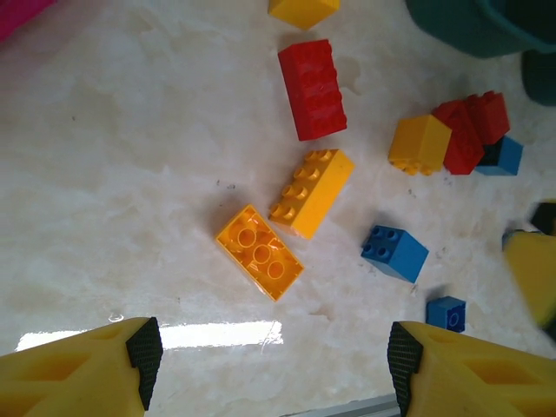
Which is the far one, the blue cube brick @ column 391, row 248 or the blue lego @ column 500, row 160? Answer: blue lego
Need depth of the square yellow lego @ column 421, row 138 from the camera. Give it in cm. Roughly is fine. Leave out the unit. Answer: 27
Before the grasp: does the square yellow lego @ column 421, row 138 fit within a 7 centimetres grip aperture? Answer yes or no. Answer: Yes.
